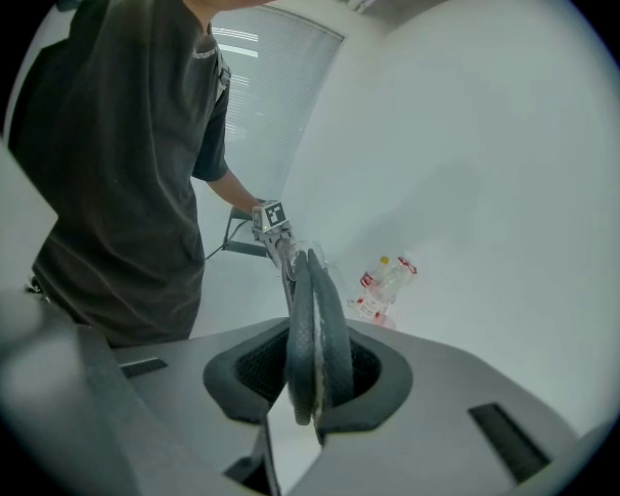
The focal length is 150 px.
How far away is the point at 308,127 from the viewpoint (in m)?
1.052

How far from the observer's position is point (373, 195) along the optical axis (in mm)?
578

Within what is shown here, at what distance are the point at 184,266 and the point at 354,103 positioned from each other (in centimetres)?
106.4

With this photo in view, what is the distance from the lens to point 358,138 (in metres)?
0.648

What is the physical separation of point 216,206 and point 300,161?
82.2 cm

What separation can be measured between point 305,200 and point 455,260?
95.3 cm

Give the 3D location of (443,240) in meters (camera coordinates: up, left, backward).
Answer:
(0.015, -0.351, -0.332)

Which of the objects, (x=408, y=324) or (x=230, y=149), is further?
(x=230, y=149)

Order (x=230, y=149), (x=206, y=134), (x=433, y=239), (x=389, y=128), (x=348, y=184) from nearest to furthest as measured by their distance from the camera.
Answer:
(x=206, y=134), (x=433, y=239), (x=389, y=128), (x=348, y=184), (x=230, y=149)

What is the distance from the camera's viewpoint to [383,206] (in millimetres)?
537

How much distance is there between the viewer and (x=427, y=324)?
336 mm

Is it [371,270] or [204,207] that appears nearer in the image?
[371,270]

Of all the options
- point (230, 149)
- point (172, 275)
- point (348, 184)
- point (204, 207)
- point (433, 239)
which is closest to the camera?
point (172, 275)

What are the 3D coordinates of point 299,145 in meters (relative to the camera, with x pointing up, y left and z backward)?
(0.811, 0.088, -1.087)

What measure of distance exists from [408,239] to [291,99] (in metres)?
1.250

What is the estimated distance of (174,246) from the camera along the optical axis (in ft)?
0.580

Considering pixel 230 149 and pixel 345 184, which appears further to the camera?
pixel 230 149

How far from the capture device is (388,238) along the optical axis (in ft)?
1.655

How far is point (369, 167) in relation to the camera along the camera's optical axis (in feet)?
1.959

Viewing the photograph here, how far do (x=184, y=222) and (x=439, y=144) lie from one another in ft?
2.166

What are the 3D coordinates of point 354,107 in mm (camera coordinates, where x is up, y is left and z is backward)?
(783, -248, -661)

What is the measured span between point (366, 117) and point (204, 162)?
0.748m

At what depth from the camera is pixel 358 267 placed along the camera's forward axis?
627 mm
